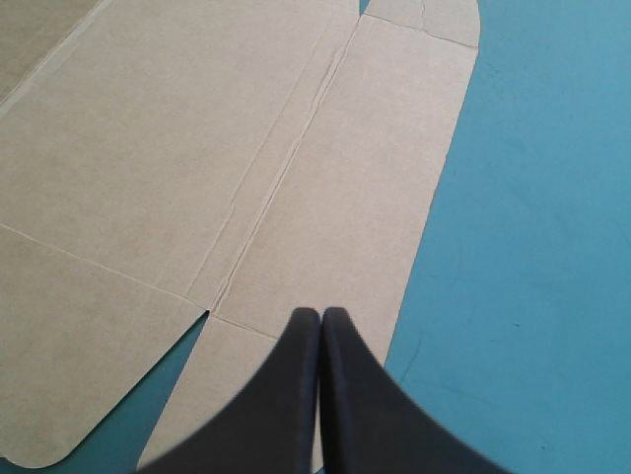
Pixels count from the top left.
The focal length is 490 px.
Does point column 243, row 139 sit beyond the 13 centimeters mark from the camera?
Yes.
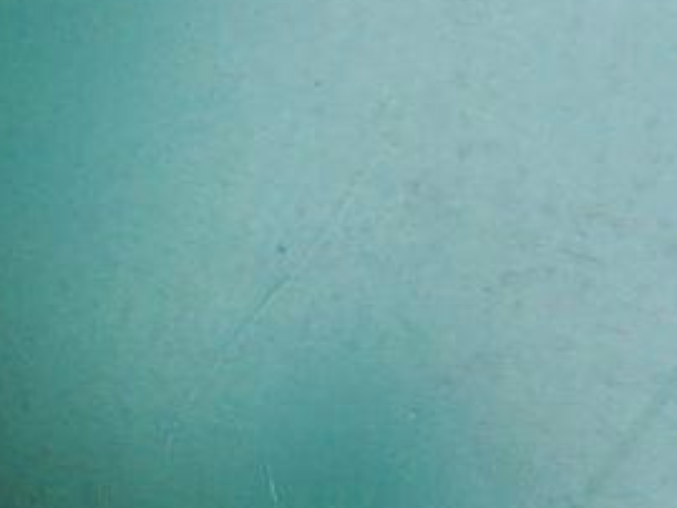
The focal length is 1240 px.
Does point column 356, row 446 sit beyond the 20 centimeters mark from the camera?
Yes.
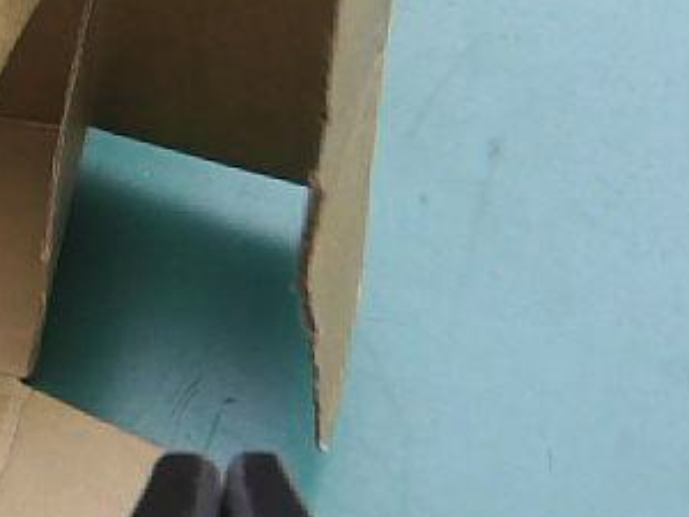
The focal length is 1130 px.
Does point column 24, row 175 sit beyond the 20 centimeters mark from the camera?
Yes.
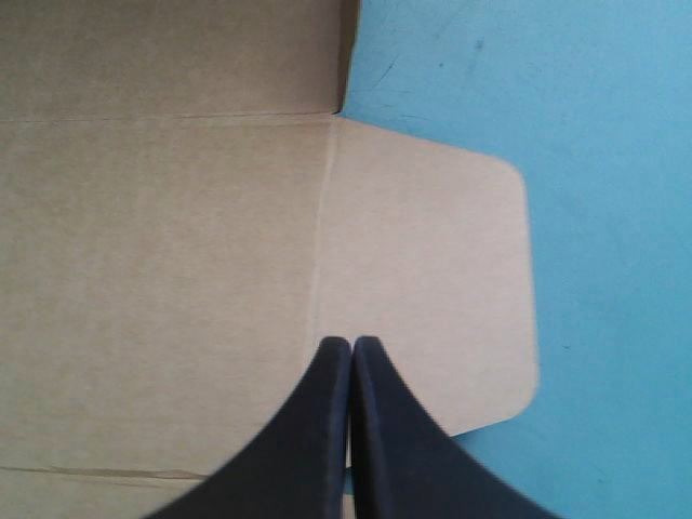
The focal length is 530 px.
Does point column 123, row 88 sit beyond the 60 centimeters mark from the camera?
No.
